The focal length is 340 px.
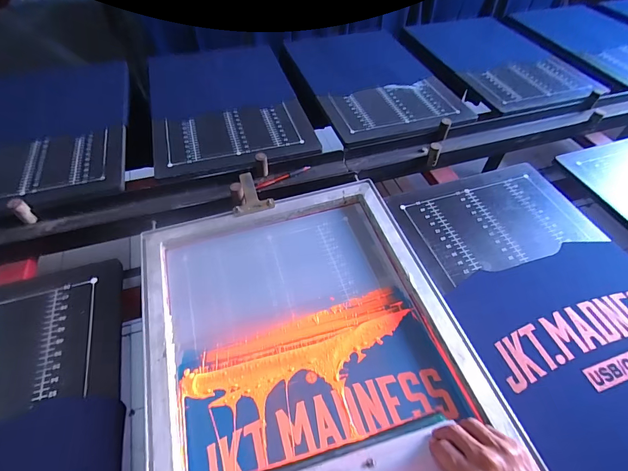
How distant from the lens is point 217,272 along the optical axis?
0.619m

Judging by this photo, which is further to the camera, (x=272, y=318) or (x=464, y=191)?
(x=464, y=191)

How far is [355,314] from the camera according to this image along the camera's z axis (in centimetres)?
56.4

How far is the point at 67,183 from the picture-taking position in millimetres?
744

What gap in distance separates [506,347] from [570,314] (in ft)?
0.444

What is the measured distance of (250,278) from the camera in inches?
23.90

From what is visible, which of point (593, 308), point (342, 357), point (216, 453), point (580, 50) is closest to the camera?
point (216, 453)

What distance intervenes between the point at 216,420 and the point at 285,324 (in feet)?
0.538

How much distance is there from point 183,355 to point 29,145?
67.4cm

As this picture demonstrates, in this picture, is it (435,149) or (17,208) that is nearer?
(17,208)

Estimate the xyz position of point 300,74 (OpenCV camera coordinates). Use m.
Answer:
(-0.040, -0.483, 1.023)

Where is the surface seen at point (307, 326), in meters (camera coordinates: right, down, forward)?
(-0.010, 0.147, 0.551)

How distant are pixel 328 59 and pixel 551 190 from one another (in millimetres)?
756

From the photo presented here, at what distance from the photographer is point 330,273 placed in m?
0.610

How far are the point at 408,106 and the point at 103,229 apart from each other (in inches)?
31.57

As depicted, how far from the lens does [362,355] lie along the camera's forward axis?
52.2 cm

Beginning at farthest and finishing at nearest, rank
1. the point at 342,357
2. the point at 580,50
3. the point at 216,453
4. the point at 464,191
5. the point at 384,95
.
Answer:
the point at 580,50
the point at 384,95
the point at 464,191
the point at 342,357
the point at 216,453

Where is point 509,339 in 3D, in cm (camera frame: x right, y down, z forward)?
(31.6, 16.8, 55.3)

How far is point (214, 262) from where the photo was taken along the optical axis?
63.0 centimetres

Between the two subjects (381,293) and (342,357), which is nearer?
(342,357)

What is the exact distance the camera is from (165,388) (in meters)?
0.474

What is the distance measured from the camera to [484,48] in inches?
46.09

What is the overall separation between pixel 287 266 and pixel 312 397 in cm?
22.0
